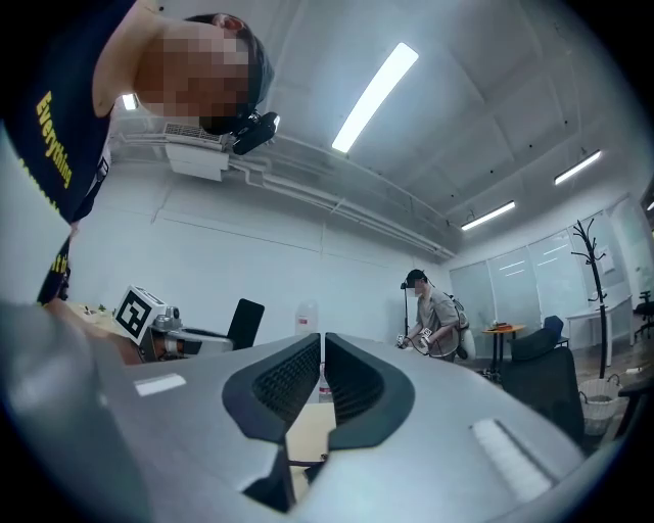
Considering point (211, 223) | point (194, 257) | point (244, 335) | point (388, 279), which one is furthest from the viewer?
point (388, 279)

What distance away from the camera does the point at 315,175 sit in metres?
2.650

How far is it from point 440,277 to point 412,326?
7.744 feet

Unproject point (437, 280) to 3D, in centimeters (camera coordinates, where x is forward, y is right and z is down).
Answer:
(371.0, 310.5, 58.3)

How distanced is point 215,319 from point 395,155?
12.102 feet

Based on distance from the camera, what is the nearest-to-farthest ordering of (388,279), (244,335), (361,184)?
(244,335) < (361,184) < (388,279)

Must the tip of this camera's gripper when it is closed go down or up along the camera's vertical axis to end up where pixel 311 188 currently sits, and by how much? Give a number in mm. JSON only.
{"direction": "up", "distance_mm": 1012}

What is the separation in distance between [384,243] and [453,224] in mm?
1548

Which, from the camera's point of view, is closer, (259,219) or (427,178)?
(259,219)

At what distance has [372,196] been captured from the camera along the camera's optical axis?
313.2 cm

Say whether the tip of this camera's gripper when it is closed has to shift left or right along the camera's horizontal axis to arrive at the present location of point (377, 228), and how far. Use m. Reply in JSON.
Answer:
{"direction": "right", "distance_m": 0.944}

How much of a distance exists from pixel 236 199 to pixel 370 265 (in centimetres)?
253.3

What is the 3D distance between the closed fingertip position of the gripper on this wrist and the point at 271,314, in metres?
2.004

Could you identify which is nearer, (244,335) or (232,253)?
(244,335)

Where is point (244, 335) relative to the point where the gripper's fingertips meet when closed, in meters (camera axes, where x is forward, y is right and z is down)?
(0.107, -0.121, 0.068)

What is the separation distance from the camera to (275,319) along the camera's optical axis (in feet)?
6.135

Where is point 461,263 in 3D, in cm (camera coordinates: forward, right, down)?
(337.9, 366.0, 9.8)

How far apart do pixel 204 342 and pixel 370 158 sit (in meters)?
3.096

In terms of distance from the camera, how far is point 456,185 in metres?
2.547

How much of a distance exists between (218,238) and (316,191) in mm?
1494

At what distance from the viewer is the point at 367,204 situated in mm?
3004

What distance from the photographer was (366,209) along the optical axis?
2314 millimetres

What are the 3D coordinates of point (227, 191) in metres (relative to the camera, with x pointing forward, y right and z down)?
(2.080, -1.551, -1.072)

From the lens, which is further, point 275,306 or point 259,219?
point 259,219

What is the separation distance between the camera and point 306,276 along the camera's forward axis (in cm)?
221.7

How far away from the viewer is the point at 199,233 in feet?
5.752

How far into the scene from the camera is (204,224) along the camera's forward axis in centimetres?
181.3
